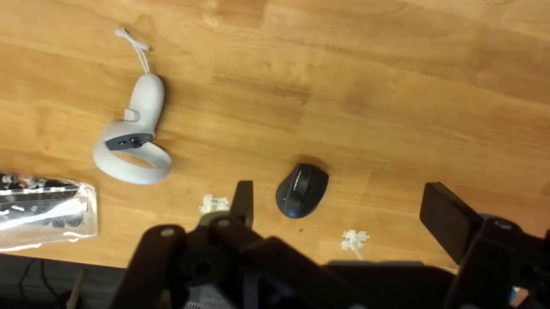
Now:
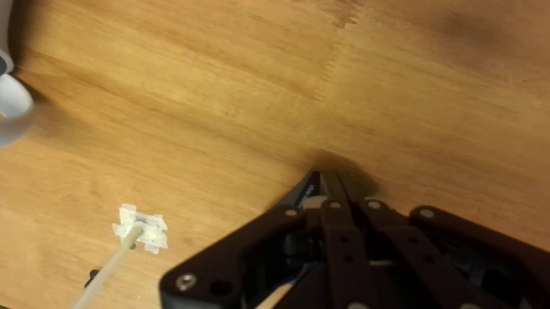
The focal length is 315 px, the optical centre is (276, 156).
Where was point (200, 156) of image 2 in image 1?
[244, 165]
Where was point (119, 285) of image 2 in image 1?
hidden
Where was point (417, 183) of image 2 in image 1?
[343, 162]
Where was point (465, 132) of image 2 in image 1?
[359, 138]
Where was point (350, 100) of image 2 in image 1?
[310, 132]
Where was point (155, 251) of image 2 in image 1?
hidden
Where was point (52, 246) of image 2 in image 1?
hidden
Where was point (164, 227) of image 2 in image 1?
[227, 203]
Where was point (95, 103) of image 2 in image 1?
[191, 148]
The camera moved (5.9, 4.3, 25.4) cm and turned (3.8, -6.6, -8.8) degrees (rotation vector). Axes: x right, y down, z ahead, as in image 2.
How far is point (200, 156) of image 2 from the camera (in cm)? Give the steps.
In image 1: (244, 165)
Lens distortion: small
With the camera's turn undone = (244, 165) rotated by (-3.8, 6.6, 8.8) degrees = (278, 184)
Disparity in x = 278 - 200 = 78 px
Pixels from centre = 278 - 276 = 2 px
Depth = (focal length · move right - pixels from centre · move ahead) / disparity = (315 · 5.9 - 2 · 25.4) / 78 = (1858.5 - 50.8) / 78 = 1807.7 / 78 = 23.2 cm
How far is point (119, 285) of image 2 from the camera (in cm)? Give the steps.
In image 1: hidden, so can't triangulate
Depth ≈ 29.9 cm
